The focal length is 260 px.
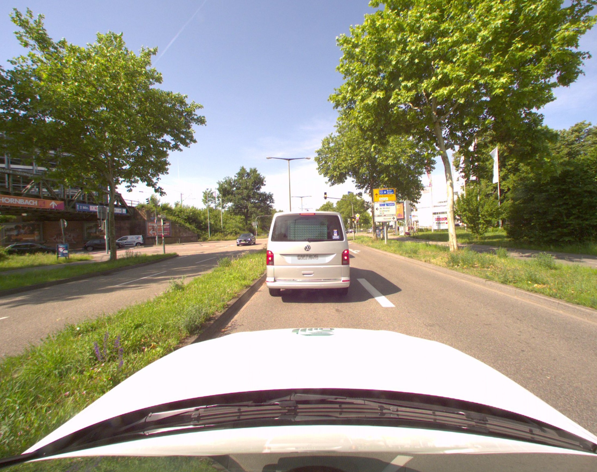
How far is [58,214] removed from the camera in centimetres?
3731

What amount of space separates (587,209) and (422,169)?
13.2 meters

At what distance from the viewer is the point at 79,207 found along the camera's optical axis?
3551cm

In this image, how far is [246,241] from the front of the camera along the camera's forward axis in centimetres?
3224

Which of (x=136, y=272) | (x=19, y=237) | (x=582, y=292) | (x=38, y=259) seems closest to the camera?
(x=582, y=292)

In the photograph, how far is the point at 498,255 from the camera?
448 inches

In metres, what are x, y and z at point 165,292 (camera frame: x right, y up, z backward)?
(-3.37, -1.40, -6.87)

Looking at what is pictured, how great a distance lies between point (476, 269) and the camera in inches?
327

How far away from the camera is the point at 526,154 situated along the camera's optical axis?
1126 cm

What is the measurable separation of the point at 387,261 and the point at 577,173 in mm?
10370

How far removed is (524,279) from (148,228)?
50789 mm

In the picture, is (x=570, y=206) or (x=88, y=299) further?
(x=570, y=206)

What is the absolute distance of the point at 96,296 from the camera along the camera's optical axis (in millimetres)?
7470

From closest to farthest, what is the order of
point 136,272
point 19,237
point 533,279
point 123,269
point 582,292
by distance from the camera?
point 582,292 → point 533,279 → point 136,272 → point 123,269 → point 19,237

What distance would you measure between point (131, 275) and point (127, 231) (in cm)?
3964

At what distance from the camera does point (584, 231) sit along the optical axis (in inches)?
506

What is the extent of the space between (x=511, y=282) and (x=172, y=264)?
15.4m

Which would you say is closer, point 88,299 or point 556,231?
point 88,299

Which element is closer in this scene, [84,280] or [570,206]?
[84,280]

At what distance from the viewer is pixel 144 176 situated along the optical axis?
750 inches

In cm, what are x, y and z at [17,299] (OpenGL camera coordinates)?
(-802, -178, -791)

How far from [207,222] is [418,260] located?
49662mm

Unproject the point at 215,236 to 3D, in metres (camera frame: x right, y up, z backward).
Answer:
(-16.67, -0.06, -53.81)
